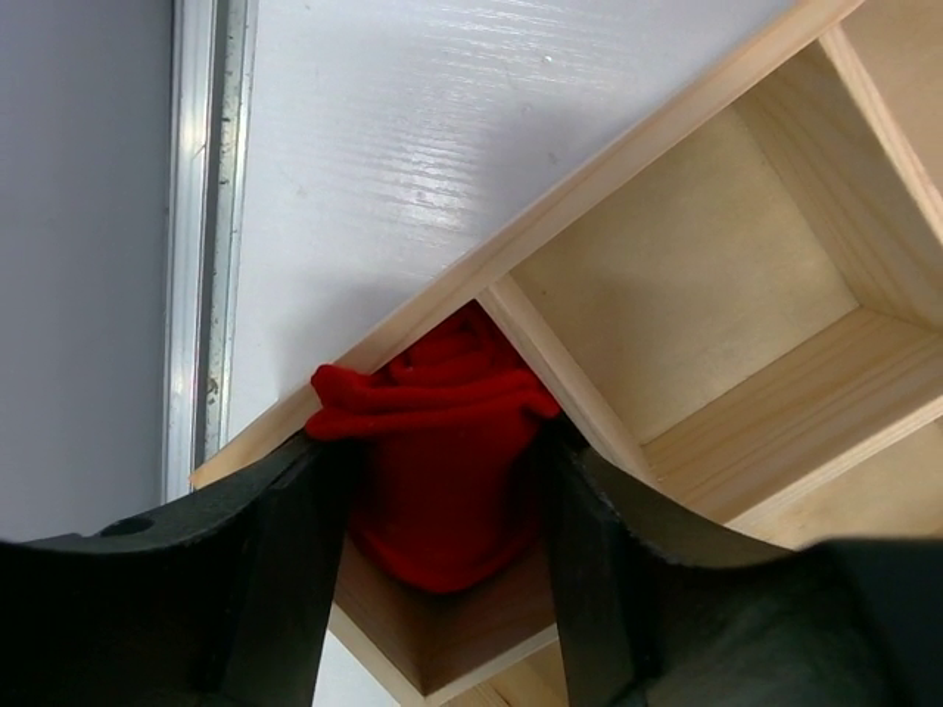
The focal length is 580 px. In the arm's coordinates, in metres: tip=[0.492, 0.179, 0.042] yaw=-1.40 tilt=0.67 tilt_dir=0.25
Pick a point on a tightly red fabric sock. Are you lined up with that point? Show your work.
Tightly red fabric sock: at (444, 514)
Spot straight below the gripper: (446, 425)
Error right in the picture ~ 0.001 m
Error up in the picture ~ -0.017 m
Picture right, in the arm's axes = (cos(yaw), sin(yaw)) = (cos(-1.40), sin(-1.40)) = (0.170, -0.985)
Picture up, in the arm's axes = (-sin(yaw), cos(yaw)) = (0.985, 0.170)
Move = error right * picture right + error up * picture up = 0.001 * (0.170, -0.985) + (-0.017) * (0.985, 0.170) = (-0.017, -0.004) m
New position = tip + move = (0.492, 0.179) + (-0.017, -0.004) = (0.475, 0.175) m
Distance to move = sqrt((-0.017)**2 + (-0.004)**2) = 0.017 m
Lined up (within 0.02 m)? 0.017 < 0.02, so yes
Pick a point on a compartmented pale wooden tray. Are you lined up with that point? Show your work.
Compartmented pale wooden tray: at (728, 308)
Spot straight below the gripper: (446, 425)
Error right in the picture ~ 0.076 m
Error up in the picture ~ 0.029 m
Picture right, in the arm's axes = (cos(yaw), sin(yaw)) = (cos(-1.40), sin(-1.40)) = (0.170, -0.985)
Picture up, in the arm's axes = (-sin(yaw), cos(yaw)) = (0.985, 0.170)
Move = error right * picture right + error up * picture up = 0.076 * (0.170, -0.985) + 0.029 * (0.985, 0.170) = (0.041, -0.070) m
New position = tip + move = (0.492, 0.179) + (0.041, -0.070) = (0.533, 0.109) m
Distance to move = sqrt(0.041**2 + (-0.070)**2) = 0.081 m
Lined up (within 0.02 m)? 0.081 >= 0.02, so no
